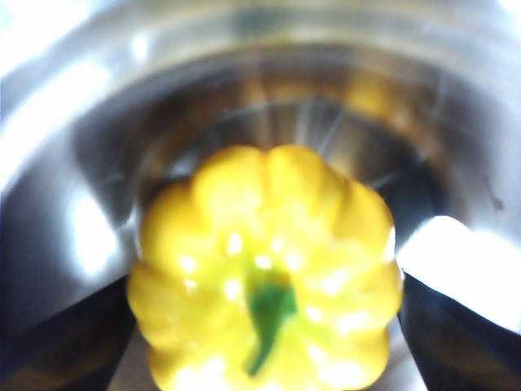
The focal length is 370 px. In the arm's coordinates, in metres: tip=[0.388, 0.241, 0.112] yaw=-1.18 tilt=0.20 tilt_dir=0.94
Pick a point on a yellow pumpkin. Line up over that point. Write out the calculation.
Yellow pumpkin: at (269, 244)
Going straight down, the gripper lands at: (269, 282)
Offset right in the picture ≈ 0.003 m
Offset up in the picture ≈ 0.025 m
Picture right, in the arm's axes = (cos(yaw), sin(yaw)) = (cos(-1.18), sin(-1.18)) = (0.381, -0.925)
Picture up, in the arm's axes = (-sin(yaw), cos(yaw)) = (0.925, 0.381)
Move = offset right * picture right + offset up * picture up = 0.003 * (0.381, -0.925) + 0.025 * (0.925, 0.381) = (0.024, 0.007) m
Target = tip + move = (0.388, 0.241) + (0.024, 0.007) = (0.412, 0.248) m
Length of the move = sqrt(0.024^2 + 0.007^2) = 0.025 m
Already lined up (within 0.02 m)? 0.025 >= 0.02, so no
